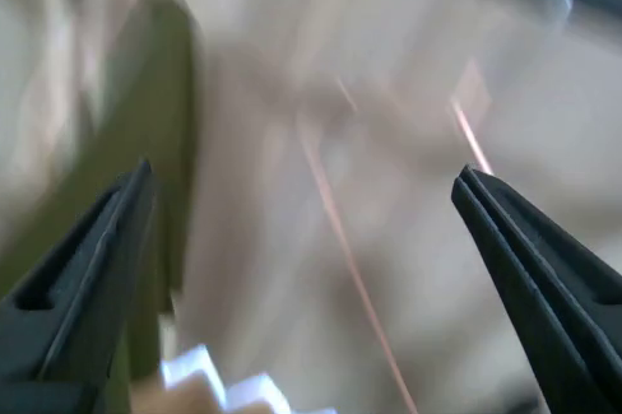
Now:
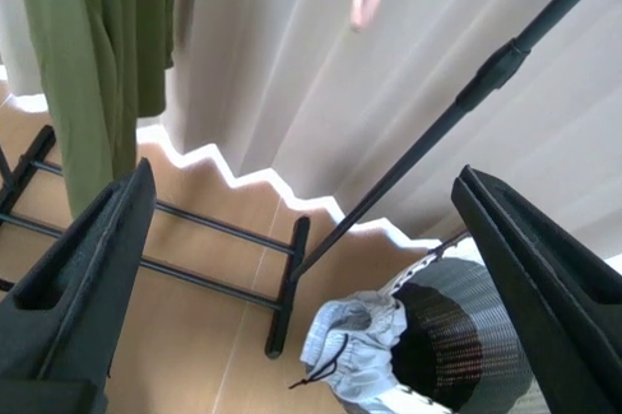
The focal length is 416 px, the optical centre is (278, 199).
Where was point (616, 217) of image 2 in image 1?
out of view
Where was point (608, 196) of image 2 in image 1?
out of view
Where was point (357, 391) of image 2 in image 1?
out of view
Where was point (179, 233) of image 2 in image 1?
out of view
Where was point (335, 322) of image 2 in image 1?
out of view
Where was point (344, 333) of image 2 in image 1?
out of view
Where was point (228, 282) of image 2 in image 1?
out of view
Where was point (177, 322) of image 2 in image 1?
out of view
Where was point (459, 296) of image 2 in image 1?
out of view
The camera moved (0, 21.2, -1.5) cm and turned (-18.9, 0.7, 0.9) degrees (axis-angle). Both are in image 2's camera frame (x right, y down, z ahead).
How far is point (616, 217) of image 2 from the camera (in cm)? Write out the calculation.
In image 1: out of view, so can't triangulate
Estimated depth ≈ 91.4 cm
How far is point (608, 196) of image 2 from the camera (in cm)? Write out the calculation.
In image 1: out of view, so can't triangulate
Estimated depth ≈ 88.3 cm
